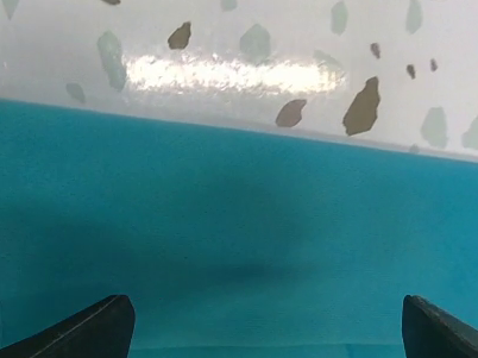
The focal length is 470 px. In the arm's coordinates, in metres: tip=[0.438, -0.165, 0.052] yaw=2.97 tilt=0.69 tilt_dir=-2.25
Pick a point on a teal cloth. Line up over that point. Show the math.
Teal cloth: pixel (265, 253)
Spot straight below the gripper: (242, 278)
Error right in the picture ≈ 0.010 m
Error up in the picture ≈ 0.008 m
Picture right, in the arm's axes = (cos(yaw), sin(yaw)) = (cos(2.97), sin(2.97)) = (-0.985, 0.171)
Picture up, in the arm's axes = (-sin(yaw), cos(yaw)) = (-0.171, -0.985)
Move = error right · picture right + error up · picture up = 0.010 · (-0.985, 0.171) + 0.008 · (-0.171, -0.985) = (-0.011, -0.006) m
Target = tip + move = (0.438, -0.165) + (-0.011, -0.006) = (0.427, -0.171) m
Distance to move = √((-0.011)² + (-0.006)²) = 0.013 m
Lined up already (within 0.02 m)? 0.013 < 0.02, so yes
